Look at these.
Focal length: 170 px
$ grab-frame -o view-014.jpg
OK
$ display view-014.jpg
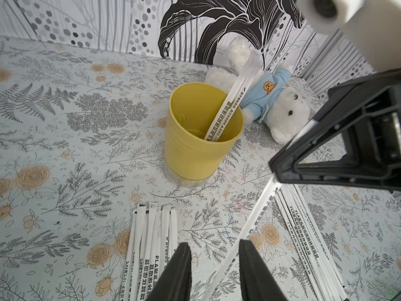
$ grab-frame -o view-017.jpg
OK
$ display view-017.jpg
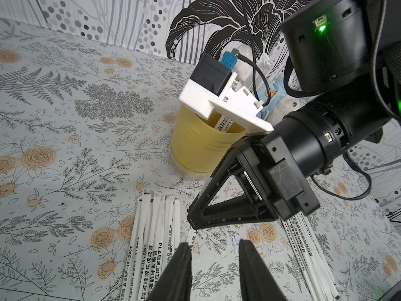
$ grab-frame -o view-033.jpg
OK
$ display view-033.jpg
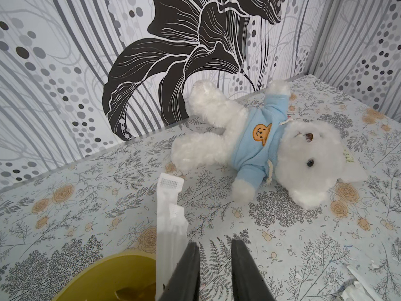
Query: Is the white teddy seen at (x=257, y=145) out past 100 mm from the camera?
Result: Yes
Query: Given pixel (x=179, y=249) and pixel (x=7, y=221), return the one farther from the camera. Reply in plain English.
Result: Between pixel (x=179, y=249) and pixel (x=7, y=221), the one lying at greater depth is pixel (x=7, y=221).
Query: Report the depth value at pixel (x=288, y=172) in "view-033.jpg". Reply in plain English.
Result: Looking through the camera, pixel (x=288, y=172) in "view-033.jpg" is about 276 mm away.
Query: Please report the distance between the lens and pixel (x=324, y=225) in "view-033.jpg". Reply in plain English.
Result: The estimated depth of pixel (x=324, y=225) in "view-033.jpg" from the camera is 280 mm.
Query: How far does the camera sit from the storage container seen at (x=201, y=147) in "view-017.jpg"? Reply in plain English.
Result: The photo places the storage container seen at (x=201, y=147) in "view-017.jpg" at a depth of 264 mm.
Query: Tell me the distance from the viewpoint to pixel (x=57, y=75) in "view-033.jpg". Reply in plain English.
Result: The estimated depth of pixel (x=57, y=75) in "view-033.jpg" from the camera is 345 mm.
